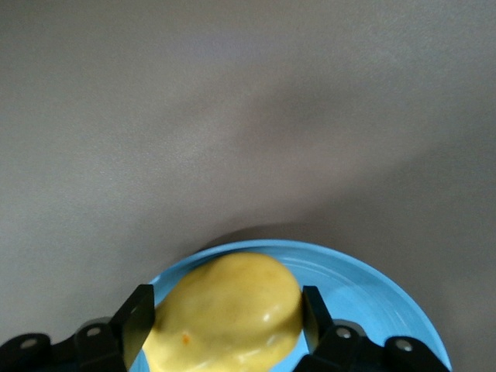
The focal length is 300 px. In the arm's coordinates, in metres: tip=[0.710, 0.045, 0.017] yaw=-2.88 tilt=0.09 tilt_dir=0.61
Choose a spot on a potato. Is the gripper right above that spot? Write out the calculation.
Potato: pixel (229, 313)
Where the gripper would land: (230, 296)
Offset right in the picture ~ 0.004 m
Offset up in the picture ~ 0.007 m (measured in the arm's xy plane; from this camera angle, the point appears below the landing spot)
Picture right, in the arm's axes = (cos(yaw), sin(yaw)) = (cos(-2.88), sin(-2.88)) = (-0.966, -0.259)
Picture up, in the arm's axes = (-sin(yaw), cos(yaw)) = (0.259, -0.966)
Move = offset right * picture right + offset up * picture up = 0.004 * (-0.966, -0.259) + 0.007 * (0.259, -0.966) = (-0.002, -0.008) m
Goal = tip + move = (0.710, 0.045) + (-0.002, -0.008) = (0.708, 0.037) m
Length of the move = sqrt((-0.002)**2 + (-0.008)**2) = 0.008 m
Lined up (within 0.02 m)? 0.008 < 0.02, so yes
